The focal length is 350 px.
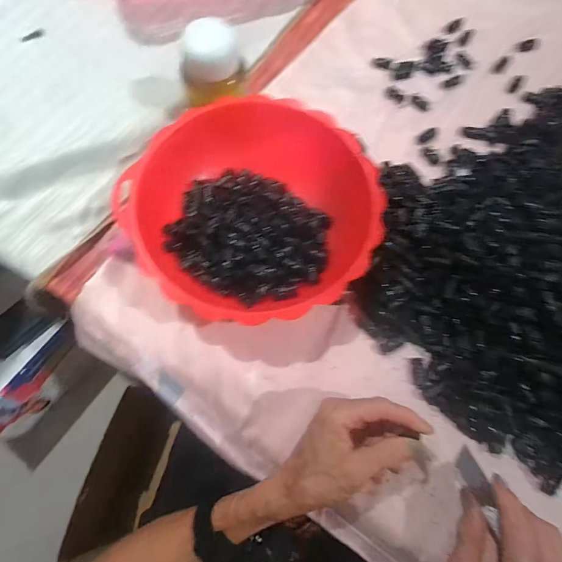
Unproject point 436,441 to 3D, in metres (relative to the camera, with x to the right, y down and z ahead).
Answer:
(0.152, 0.156, 0.339)

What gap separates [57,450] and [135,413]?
0.310 m

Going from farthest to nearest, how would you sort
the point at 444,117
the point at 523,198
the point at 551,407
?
the point at 444,117
the point at 523,198
the point at 551,407

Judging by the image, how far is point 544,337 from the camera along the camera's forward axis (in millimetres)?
330

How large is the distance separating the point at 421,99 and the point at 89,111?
441mm

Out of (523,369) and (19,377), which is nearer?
(523,369)

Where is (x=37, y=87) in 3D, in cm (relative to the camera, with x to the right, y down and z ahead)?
(-32.4, -25.8, 46.4)

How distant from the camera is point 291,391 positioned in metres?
0.352

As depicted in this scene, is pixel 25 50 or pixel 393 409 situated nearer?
pixel 393 409

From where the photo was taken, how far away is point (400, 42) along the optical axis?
1.679 ft

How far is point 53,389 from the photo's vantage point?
0.798 metres

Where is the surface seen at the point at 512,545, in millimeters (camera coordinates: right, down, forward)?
(183, 210, 276)

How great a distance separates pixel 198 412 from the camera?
1.181ft

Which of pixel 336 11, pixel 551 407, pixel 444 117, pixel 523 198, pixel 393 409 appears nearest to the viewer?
pixel 393 409

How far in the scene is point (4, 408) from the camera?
67.6 centimetres

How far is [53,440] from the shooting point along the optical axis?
0.805 m

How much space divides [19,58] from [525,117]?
0.693 metres

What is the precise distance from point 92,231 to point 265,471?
32.5 cm

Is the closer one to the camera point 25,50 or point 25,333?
point 25,50

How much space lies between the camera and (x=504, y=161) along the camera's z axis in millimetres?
430

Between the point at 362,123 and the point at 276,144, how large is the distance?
5.74 inches

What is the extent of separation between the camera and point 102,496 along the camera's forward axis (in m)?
0.615

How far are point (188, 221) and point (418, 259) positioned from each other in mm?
248
